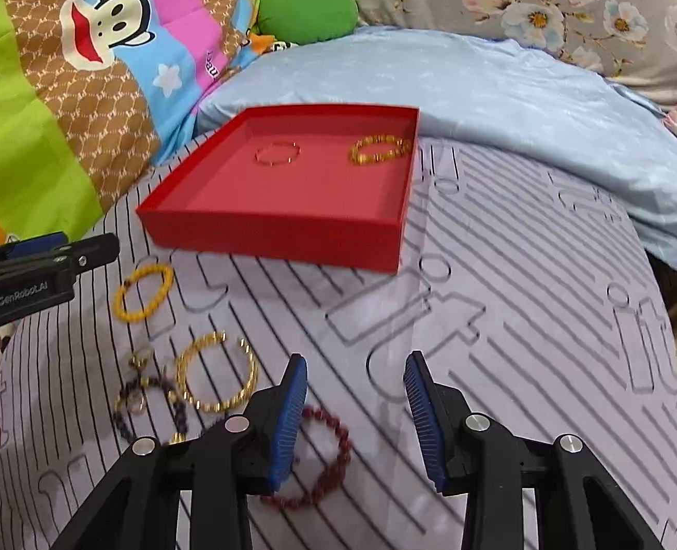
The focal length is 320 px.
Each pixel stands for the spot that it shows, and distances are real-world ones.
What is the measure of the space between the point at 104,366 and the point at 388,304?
23.6 centimetres

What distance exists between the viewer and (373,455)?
0.157 metres

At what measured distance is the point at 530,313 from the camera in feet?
0.667

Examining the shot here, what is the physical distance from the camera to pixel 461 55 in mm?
651

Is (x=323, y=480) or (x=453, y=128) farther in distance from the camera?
(x=453, y=128)

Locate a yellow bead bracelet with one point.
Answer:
[143,293]

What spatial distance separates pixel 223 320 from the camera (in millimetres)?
225

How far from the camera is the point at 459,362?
0.187 m

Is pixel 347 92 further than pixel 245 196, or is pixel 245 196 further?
pixel 347 92

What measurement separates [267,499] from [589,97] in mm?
948

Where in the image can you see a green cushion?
(307, 8)

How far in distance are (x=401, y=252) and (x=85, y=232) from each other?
40.8cm

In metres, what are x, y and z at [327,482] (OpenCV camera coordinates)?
(-0.007, 0.113, 0.149)

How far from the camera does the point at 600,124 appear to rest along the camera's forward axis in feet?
1.296

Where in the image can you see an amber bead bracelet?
(380, 150)

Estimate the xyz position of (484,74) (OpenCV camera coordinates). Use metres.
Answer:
(0.296, -0.420, 0.521)

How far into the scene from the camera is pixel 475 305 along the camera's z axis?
214 mm

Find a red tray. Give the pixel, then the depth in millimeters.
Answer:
[277, 242], 240 millimeters

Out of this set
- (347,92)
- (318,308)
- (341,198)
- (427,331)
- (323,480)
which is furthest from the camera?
(347,92)

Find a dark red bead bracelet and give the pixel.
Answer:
(323, 459)

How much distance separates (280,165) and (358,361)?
0.861 ft

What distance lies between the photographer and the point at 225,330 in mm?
219

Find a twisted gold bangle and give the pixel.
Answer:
(216,372)
